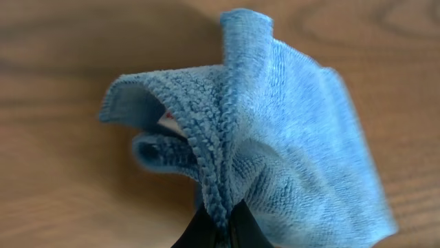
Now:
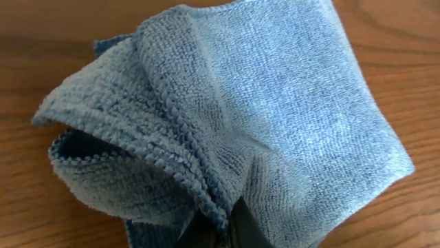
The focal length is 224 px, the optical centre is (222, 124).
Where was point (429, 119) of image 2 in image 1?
[363, 112]
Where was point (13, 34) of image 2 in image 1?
[41, 63]
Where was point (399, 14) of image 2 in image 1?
[338, 28]
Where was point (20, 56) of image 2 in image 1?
[45, 78]
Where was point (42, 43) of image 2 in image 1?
[59, 68]
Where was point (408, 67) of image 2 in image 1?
[346, 71]
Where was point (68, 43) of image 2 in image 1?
[76, 67]
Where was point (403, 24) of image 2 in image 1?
[342, 36]
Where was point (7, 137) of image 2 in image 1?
[38, 131]
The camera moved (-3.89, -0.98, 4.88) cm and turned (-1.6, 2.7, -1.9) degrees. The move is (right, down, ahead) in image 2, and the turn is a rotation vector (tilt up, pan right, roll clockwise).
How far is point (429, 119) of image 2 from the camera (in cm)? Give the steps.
In image 1: (363, 112)
Lens distortion: small
With the camera's turn undone = (363, 112) rotated by (1.6, -2.7, 1.9) degrees = (349, 111)
Parallax in x = 349 - 429 = -80 px
Pixels from centre = 349 - 222 = 127 px
Depth = (focal length * move right - pixels from centre * move ahead) / parallax = (224 * (-3.89) - 127 * 4.88) / (-80) = (-871.36 - 619.76) / (-80) = -1491.12 / (-80) = 18.6 cm
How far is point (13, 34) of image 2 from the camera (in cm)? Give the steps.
In image 1: (41, 63)
Lens distortion: small
With the camera's turn undone = (41, 63) rotated by (1.6, -2.7, 1.9) degrees = (24, 47)
Parallax in y = 47 - 34 = 13 px
Pixels from centre = 47 - 124 = -77 px
Depth = (focal length * move down - pixels from centre * move ahead) / parallax = (224 * (-0.98) - (-77) * 4.88) / 13 = (-219.52 - (-375.76)) / 13 = 156.24 / 13 = 12.0 cm
